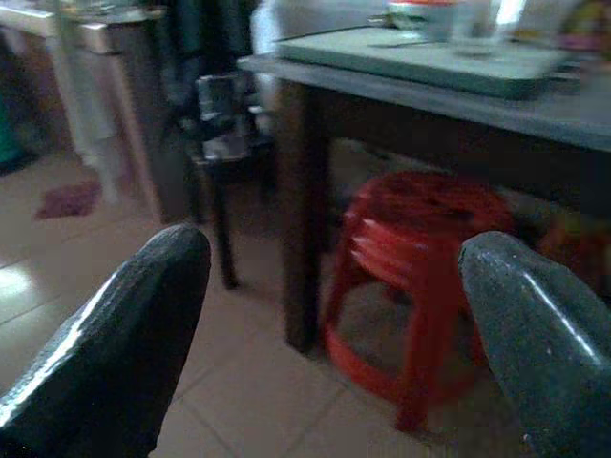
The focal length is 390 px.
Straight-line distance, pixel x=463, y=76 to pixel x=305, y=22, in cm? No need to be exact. 62 centimetres
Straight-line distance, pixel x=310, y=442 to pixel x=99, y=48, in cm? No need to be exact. 120 centimetres
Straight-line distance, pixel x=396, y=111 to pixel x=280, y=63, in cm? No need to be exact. 19 centimetres
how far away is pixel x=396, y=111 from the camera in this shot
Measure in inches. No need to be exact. 18 inches
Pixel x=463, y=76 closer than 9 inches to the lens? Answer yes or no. no
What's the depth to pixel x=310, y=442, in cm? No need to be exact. 77 centimetres
